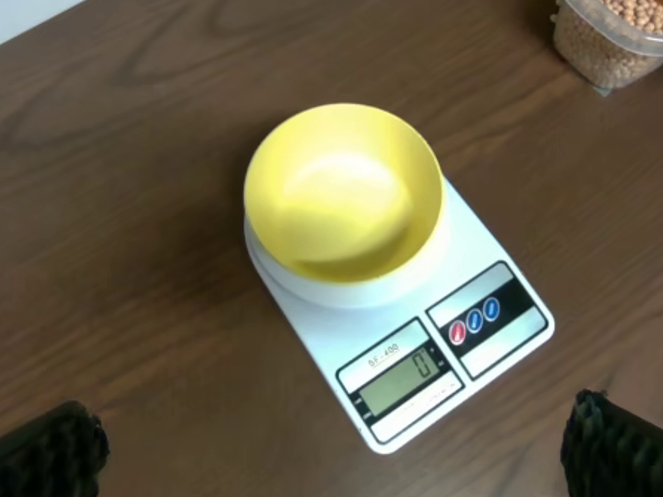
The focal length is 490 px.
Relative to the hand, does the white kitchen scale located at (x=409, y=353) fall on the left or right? Right.
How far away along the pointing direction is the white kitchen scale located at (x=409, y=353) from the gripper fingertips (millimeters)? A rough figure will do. 189 mm.
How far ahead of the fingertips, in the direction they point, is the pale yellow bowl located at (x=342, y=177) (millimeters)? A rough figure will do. 255 mm.
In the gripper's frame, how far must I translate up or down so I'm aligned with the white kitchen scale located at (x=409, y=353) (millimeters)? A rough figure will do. Down: 125 mm.
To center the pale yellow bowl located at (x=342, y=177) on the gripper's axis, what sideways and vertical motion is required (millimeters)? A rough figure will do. Right: 5 mm / down: 26 mm.
